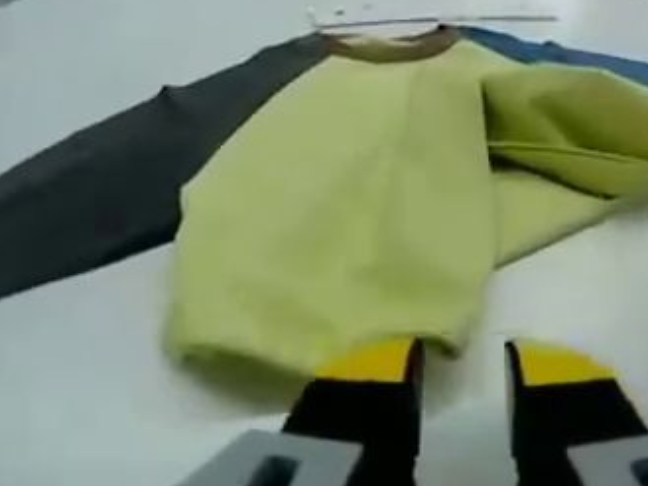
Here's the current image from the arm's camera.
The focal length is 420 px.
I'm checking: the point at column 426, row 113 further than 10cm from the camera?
Yes.

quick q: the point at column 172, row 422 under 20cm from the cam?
Yes.

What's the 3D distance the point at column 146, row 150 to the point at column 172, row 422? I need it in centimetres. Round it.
Estimated: 17cm.

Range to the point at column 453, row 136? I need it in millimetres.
Roughly 213mm.

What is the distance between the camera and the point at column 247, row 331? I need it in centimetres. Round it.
It's roughly 15cm from the lens.

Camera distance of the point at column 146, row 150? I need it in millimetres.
Somewhere near 248mm.

